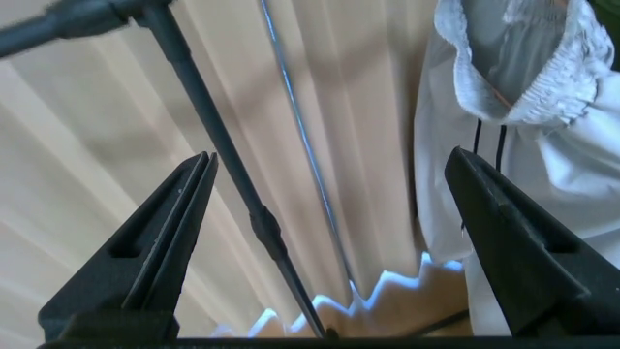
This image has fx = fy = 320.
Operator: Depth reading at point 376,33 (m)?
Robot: 0.536m or so.
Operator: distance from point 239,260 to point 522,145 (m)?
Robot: Around 0.780m.
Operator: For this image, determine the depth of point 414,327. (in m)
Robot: I'd say 1.037m.
